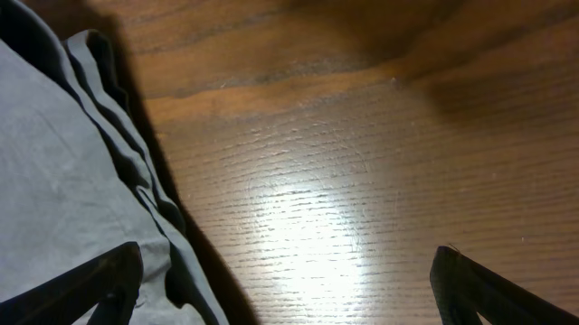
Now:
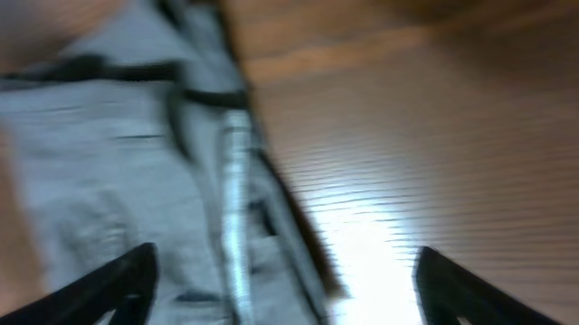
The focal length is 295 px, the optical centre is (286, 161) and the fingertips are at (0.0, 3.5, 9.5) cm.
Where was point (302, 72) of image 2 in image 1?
[215, 114]
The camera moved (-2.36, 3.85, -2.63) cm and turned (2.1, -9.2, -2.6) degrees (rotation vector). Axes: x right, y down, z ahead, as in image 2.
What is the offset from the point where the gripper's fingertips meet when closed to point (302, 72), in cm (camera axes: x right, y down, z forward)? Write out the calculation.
Same point in image 1: (215, 114)
Lens distortion: small
With the camera's turn undone = (215, 114) rotated by (-2.1, 9.2, 2.6) degrees = (266, 124)
Parallax in y = 124 - 72 = 52 px
Pixels from centre = 124 - 161 = -37 px
Depth = (focal length * move down - pixels from centre * move ahead) / parallax = (295 * 3.85 - (-37) * (-2.63)) / 52 = (1135.75 - 97.31) / 52 = 1038.44 / 52 = 20.0 cm
Right of the camera = (x - centre x) * depth / focal length = (302 - 286) * 20.0 / 295 = 1.1 cm
Down from the camera = (y - centre y) * depth / focal length = (72 - 161) * 20.0 / 295 = -6.0 cm
Offset = (right, down, depth) - fingertips = (1.1, -6.0, 20.0) - (0.0, 3.5, 9.5) = (1.1, -9.5, 10.5) cm
If I closed now, would that point be between the fingertips? no
